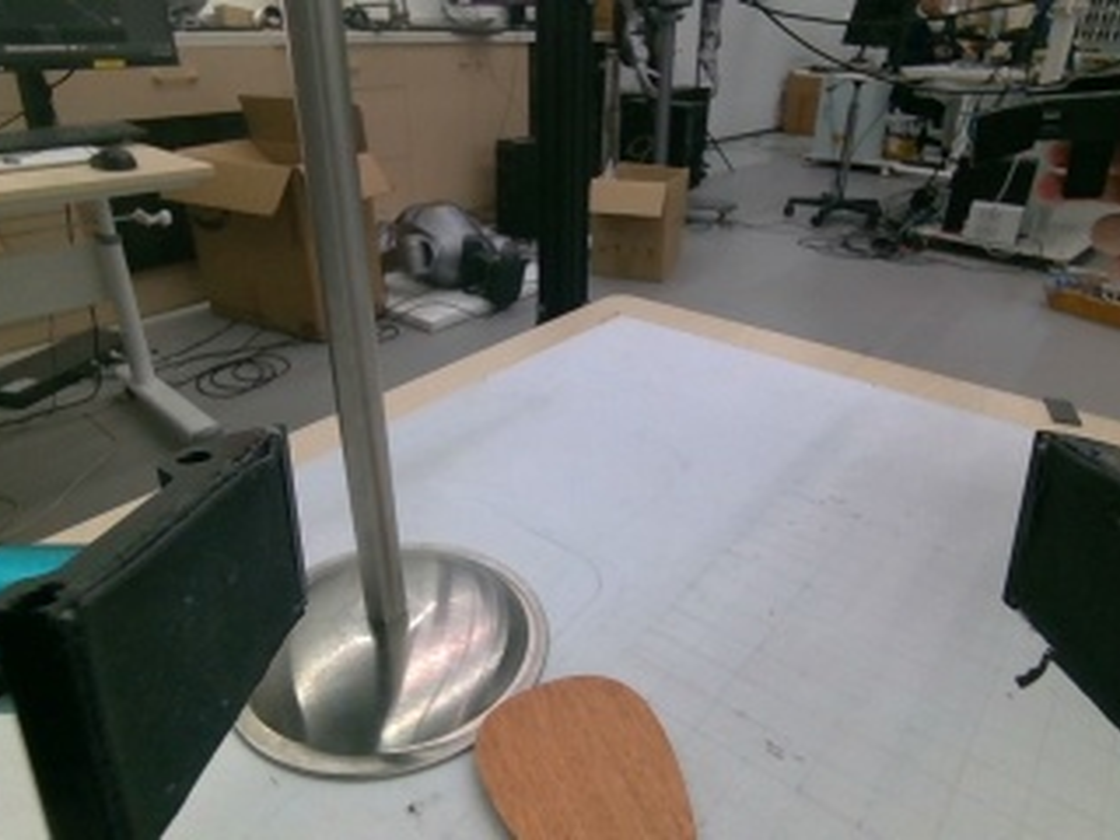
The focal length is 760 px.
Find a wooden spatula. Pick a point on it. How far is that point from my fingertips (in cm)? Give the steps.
Where the fingertips would meet: pixel (642, 470), depth ≈ 11.4 cm
Wooden spatula: pixel (575, 757), depth ≈ 29.8 cm
Ahead = object depth - fingertip depth = 29.8 - 11.4 = 18.4 cm
Right of the fingertips ≈ -1.1 cm
Down from the fingertips ≈ 12.5 cm
Distance = √(ahead² + right² + down²) = √(18.4² + (-1.1)² + 12.5²) = 22.3 cm
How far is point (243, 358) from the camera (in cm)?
226.8
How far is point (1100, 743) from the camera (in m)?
0.318
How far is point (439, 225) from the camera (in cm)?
268.8
